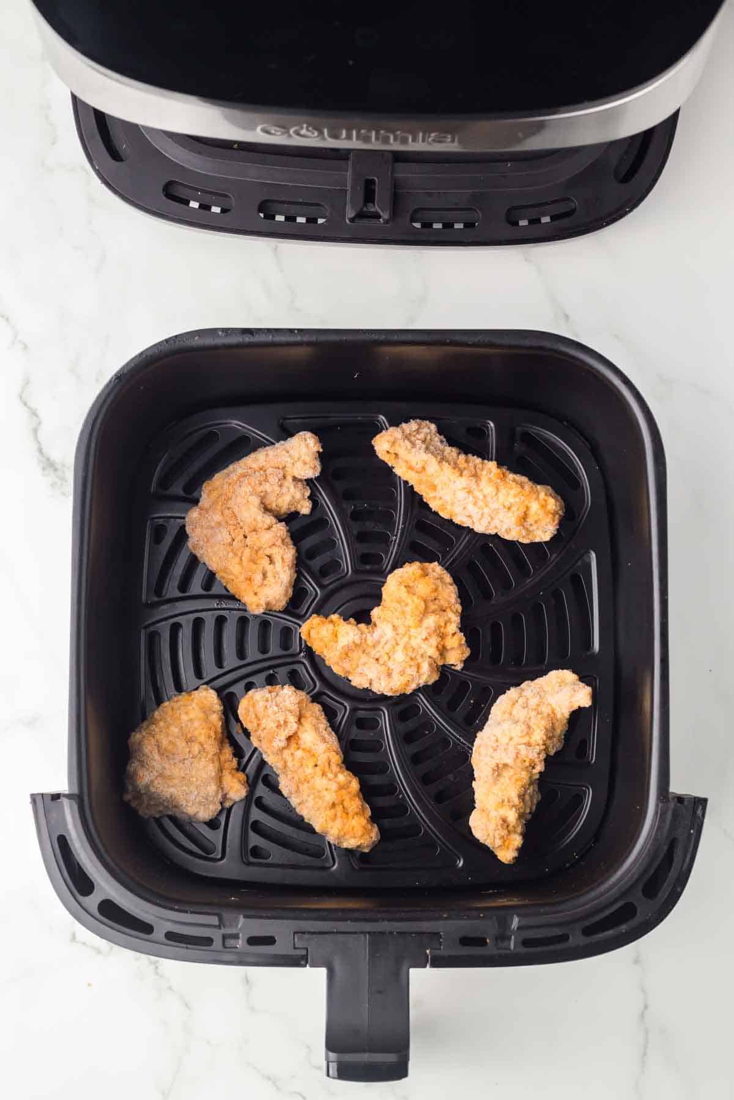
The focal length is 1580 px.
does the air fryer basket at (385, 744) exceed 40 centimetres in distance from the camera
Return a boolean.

true

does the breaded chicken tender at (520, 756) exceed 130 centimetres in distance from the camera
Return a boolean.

false

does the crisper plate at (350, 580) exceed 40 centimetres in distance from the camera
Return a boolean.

true

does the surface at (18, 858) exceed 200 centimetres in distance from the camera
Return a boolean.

false

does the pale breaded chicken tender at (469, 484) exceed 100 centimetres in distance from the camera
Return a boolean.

false

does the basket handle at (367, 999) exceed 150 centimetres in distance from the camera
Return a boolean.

false

